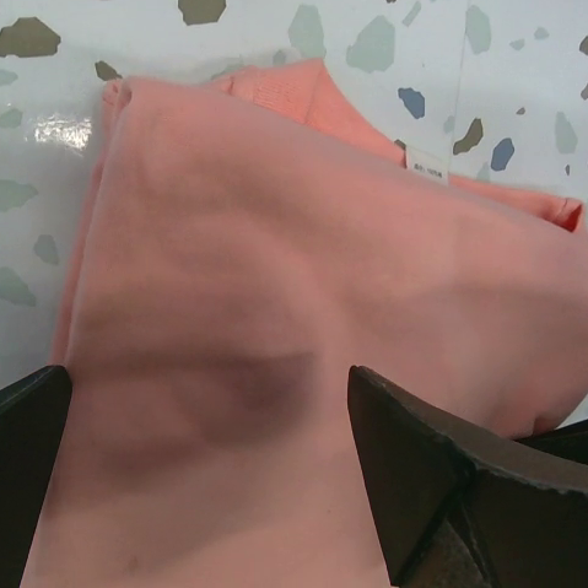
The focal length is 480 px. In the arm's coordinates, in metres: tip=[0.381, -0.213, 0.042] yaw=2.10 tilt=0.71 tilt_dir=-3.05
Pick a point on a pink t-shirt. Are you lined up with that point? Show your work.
Pink t-shirt: pixel (297, 281)
Spot straight below the gripper: (200, 369)
Gap right in the image ≈ 0.032 m
Gap up in the image ≈ 0.027 m
Image right, in the arm's axes = (cos(yaw), sin(yaw)) = (cos(2.10), sin(2.10)) = (-0.505, 0.863)
Image up, in the arm's axes = (-sin(yaw), cos(yaw)) = (-0.863, -0.505)
Move = gap right * image right + gap up * image up = 0.032 * (-0.505, 0.863) + 0.027 * (-0.863, -0.505) = (-0.039, 0.014) m
New position = tip + move = (0.381, -0.213) + (-0.039, 0.014) = (0.342, -0.199) m
Length of the move = sqrt((-0.039)^2 + 0.014^2) = 0.041 m
Lined up (within 0.02 m)? 0.041 >= 0.02, so no
